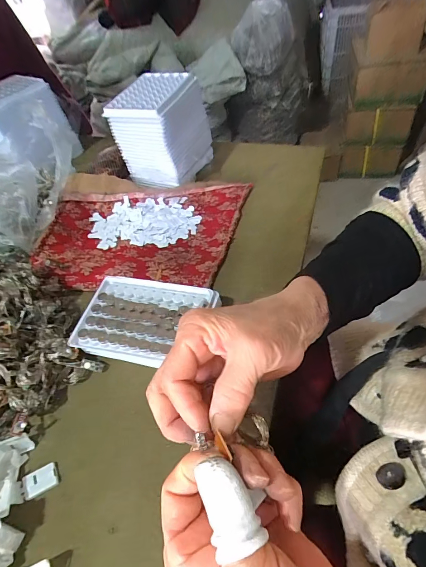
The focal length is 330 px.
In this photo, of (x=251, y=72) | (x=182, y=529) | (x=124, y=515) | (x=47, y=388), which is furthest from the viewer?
(x=251, y=72)

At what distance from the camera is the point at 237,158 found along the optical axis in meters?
0.59

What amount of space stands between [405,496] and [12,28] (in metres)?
1.18

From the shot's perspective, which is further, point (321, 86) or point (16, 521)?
point (321, 86)

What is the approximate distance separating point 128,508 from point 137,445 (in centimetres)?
4.8

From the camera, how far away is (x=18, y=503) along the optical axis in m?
0.26

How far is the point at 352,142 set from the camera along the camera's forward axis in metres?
1.63

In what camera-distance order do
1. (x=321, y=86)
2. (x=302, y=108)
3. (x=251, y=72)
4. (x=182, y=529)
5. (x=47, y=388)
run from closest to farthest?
(x=182, y=529), (x=47, y=388), (x=251, y=72), (x=302, y=108), (x=321, y=86)

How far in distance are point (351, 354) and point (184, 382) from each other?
0.27m

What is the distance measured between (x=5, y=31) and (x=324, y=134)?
5.467ft

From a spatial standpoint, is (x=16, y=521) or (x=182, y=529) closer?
(x=182, y=529)

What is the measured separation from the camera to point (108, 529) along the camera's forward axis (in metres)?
0.25

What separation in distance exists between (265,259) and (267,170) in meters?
0.22

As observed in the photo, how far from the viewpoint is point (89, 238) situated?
0.48m

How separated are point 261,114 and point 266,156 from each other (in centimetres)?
117.5

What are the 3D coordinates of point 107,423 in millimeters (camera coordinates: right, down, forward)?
(-100, 133, 306)

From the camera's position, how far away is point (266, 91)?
1.52 m

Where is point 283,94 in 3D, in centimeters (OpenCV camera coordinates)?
(33.9, -90.4, 161.0)

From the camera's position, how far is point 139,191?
0.53m

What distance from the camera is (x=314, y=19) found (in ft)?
7.40

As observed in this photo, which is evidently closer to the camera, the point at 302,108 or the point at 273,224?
the point at 273,224

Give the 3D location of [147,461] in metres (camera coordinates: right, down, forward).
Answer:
(-0.056, 0.153, 0.277)

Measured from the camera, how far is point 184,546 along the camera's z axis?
164mm
